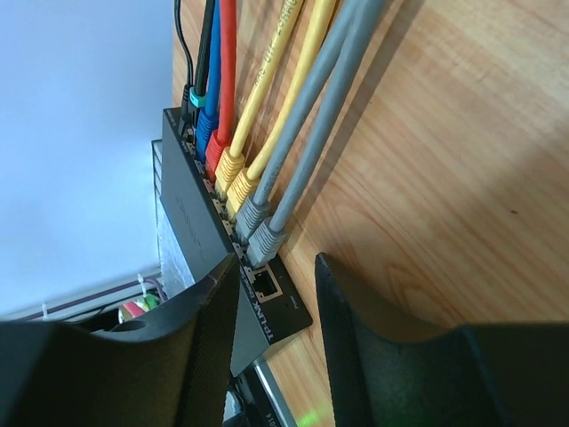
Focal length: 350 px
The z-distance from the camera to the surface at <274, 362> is 234 mm.
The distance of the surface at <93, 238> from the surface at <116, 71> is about 251 mm.
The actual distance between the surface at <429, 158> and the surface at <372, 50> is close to 35 mm.
